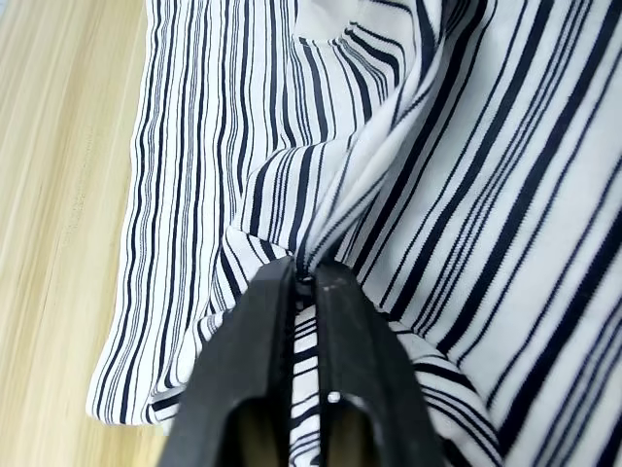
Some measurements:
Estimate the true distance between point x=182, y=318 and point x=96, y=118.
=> Point x=96, y=118 lies at a distance from point x=182, y=318 of about 25cm.
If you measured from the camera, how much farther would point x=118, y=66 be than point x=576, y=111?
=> Depth-wise, point x=118, y=66 exceeds point x=576, y=111 by 20cm.
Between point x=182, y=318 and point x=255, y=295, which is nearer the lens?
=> Of point x=255, y=295 and point x=182, y=318, the one in front from the camera's view is point x=255, y=295.
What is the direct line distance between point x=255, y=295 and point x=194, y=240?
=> The direct distance between point x=255, y=295 and point x=194, y=240 works out to 12cm.
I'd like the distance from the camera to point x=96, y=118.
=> The range from the camera to point x=96, y=118 is 29cm.
